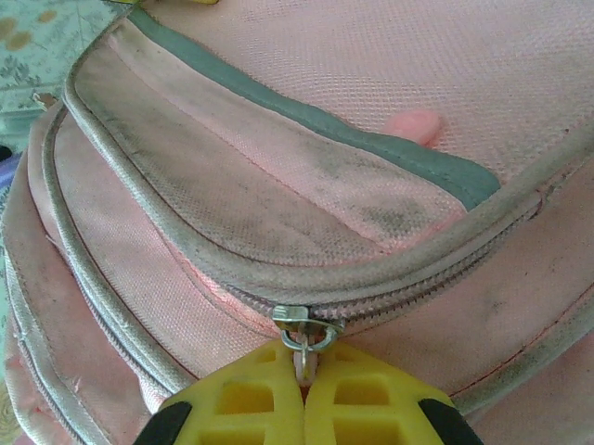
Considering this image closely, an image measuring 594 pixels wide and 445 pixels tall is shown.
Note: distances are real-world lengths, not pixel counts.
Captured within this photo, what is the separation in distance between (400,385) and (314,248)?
32 millimetres

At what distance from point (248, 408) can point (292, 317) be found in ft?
0.066

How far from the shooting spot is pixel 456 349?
85 mm

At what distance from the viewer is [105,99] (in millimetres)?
145

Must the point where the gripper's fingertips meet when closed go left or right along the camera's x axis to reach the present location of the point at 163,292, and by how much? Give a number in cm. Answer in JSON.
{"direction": "left", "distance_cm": 4.1}

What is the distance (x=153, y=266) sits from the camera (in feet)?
0.367

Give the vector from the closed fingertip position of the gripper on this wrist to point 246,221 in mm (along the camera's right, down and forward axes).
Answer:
(-15, -36, 0)

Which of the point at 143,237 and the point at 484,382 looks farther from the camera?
the point at 143,237

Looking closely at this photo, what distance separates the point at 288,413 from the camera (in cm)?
6.0

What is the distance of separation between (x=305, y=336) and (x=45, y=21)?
45.7 centimetres

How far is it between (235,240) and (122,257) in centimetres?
5.0

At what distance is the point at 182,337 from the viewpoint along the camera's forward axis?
0.098 meters

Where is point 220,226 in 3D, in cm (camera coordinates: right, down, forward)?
(-2.1, 0.1, 9.4)

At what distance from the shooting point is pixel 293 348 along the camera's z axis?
8.0cm

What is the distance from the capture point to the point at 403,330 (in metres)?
0.084

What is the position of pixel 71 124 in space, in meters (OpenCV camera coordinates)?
(-0.100, -0.043, 0.158)

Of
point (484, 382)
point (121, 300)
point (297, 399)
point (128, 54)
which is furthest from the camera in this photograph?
point (128, 54)

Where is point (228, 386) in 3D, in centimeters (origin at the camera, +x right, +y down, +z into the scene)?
(-1.4, 3.2, 7.0)

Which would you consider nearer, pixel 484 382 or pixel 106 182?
pixel 484 382

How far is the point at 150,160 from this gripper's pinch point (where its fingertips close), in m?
0.079

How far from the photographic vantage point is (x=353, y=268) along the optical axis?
7.5 centimetres

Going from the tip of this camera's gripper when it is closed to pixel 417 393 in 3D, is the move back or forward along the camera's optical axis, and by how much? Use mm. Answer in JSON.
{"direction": "back", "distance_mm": 28}

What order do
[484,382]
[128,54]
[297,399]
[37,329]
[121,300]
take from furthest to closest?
[128,54] > [37,329] > [121,300] > [484,382] > [297,399]

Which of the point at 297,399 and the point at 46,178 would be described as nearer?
the point at 297,399

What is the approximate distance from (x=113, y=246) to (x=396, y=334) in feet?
0.307

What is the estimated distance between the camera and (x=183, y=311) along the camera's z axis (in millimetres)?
102

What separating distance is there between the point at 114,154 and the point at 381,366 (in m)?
0.108
